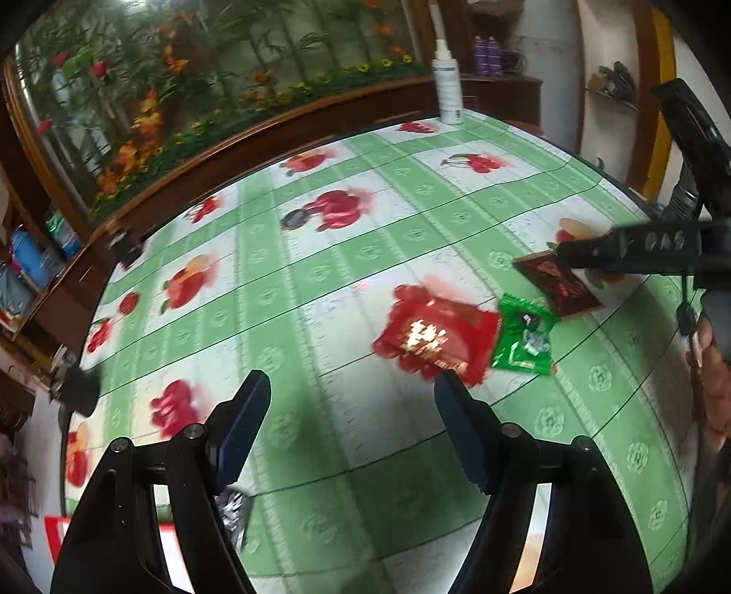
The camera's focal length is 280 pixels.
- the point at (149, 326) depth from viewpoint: 0.273 metres.
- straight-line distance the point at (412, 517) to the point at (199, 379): 0.193 metres.
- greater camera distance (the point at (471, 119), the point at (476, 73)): The point at (476, 73).
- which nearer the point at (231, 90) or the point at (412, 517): The point at (412, 517).
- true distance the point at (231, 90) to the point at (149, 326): 1.052 metres.
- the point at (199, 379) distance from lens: 0.208 metres.
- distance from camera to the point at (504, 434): 0.069 metres.
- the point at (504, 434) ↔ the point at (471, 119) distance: 0.557 metres.
